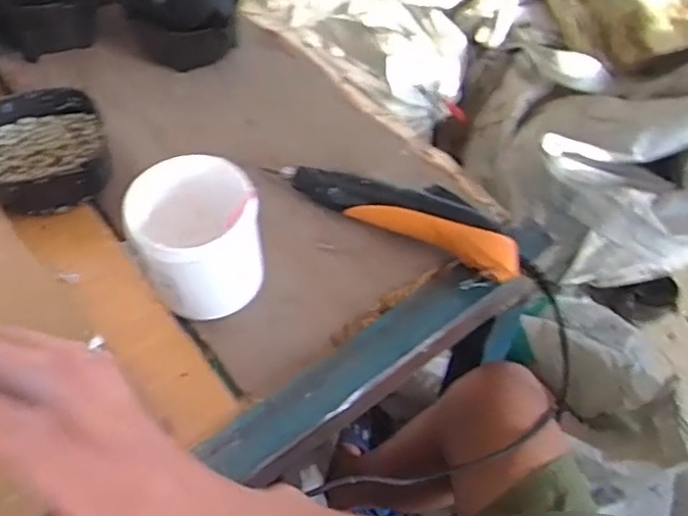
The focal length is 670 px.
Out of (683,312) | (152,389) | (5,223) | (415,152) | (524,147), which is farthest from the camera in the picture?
(683,312)

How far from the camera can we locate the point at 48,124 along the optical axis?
66.0cm

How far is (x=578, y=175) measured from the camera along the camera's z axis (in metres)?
1.37

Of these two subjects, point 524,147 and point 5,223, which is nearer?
point 5,223

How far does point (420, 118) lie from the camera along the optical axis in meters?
1.57

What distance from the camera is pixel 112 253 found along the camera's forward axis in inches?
23.36

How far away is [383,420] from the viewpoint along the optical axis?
1.14m

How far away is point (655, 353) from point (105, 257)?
54.12 inches

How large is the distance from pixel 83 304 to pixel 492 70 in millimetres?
1366

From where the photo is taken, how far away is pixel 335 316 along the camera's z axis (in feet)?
1.91

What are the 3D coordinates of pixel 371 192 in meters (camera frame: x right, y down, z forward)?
(0.025, -0.060, 0.617)

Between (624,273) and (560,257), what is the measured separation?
0.14m

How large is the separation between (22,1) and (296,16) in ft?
3.48

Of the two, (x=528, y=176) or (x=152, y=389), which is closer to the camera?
(x=152, y=389)

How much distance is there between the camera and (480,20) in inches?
63.71

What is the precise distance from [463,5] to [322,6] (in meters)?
0.36

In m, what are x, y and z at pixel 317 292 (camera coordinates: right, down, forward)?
(-0.024, 0.030, 0.594)

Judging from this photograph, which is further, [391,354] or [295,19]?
[295,19]

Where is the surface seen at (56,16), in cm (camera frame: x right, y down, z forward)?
(-29.9, -25.0, 68.9)

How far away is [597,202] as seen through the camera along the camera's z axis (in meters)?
1.34

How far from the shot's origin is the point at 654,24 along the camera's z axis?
157.0 centimetres

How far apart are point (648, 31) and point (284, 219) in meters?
1.34

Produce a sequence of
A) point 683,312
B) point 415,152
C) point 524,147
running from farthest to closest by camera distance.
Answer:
1. point 683,312
2. point 524,147
3. point 415,152
